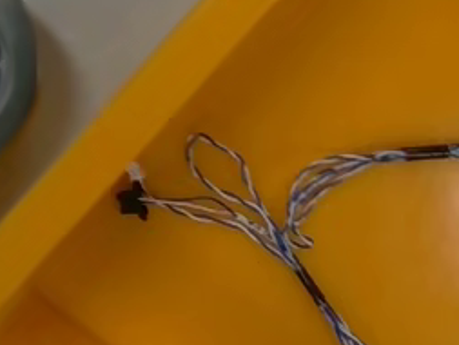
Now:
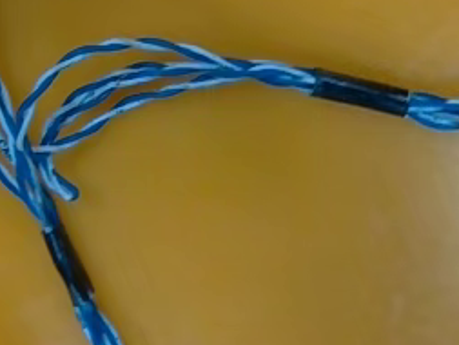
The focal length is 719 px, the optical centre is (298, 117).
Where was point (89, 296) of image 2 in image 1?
[324, 299]
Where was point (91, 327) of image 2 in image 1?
[329, 315]
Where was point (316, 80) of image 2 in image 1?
[405, 153]
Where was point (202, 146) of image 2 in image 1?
[360, 202]
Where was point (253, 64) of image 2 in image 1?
[376, 154]
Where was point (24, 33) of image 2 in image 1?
[266, 174]
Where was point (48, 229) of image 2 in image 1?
[298, 268]
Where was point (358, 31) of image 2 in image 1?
[416, 125]
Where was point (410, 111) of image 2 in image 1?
[451, 154]
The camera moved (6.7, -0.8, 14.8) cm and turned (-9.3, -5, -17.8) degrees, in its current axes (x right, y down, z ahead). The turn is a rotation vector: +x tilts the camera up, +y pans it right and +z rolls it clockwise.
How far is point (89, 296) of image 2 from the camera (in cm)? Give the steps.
Same point in image 1: (324, 299)
Lens distortion: small
Without the rotation = (324, 299) rotated by (9.3, 5, 17.8) degrees = (347, 190)
Shift in x = 347 - 89 = 258 px
Pixels from centre = 347 - 298 = 49 px
Depth = (focal length · move right - pixels from centre · move ahead) / shift = (719 · 6.7 - 49 · 14.8) / 258 = (4817.3 - 725.2) / 258 = 4092.1 / 258 = 15.9 cm
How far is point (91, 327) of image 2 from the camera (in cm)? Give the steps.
Same point in image 1: (329, 315)
Lens distortion: small
Without the rotation = (329, 315) rotated by (9.3, 5, 17.8) degrees = (347, 206)
Shift in x = 347 - 91 = 256 px
Pixels from centre = 347 - 298 = 49 px
Depth = (focal length · move right - pixels from centre · move ahead) / shift = (719 · 6.7 - 49 · 14.8) / 256 = (4817.3 - 725.2) / 256 = 4092.1 / 256 = 16.0 cm
